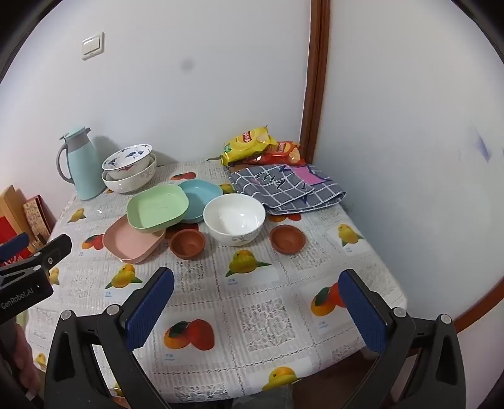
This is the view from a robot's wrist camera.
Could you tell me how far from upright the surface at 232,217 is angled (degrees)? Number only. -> 54
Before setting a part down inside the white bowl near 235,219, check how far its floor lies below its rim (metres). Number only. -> 0.05
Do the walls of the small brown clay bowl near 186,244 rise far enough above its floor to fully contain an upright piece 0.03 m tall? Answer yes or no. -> No.
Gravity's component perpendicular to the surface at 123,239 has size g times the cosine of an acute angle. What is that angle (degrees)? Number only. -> 6
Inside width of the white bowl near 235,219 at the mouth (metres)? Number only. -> 0.12
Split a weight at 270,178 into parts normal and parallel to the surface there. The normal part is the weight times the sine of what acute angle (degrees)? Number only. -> 68
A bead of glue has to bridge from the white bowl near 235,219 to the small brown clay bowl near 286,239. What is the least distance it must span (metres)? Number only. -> 0.02
